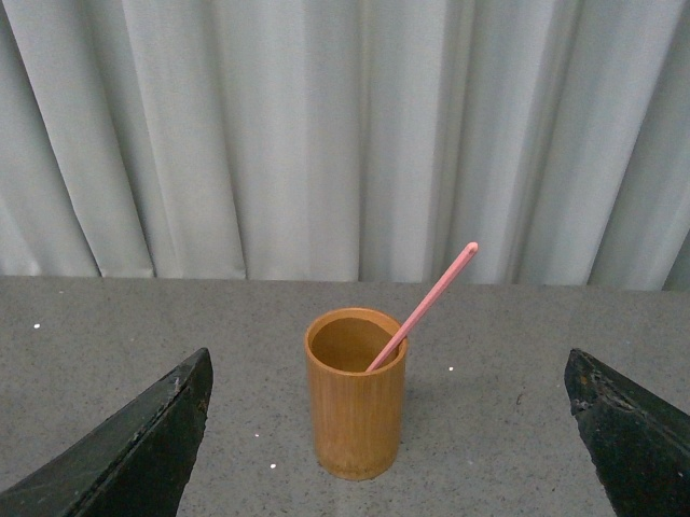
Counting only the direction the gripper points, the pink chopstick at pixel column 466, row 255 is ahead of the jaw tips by 19 cm.
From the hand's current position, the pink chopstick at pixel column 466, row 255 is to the right.
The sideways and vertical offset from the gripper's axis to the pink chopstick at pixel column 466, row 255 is 8 cm right and 8 cm down.
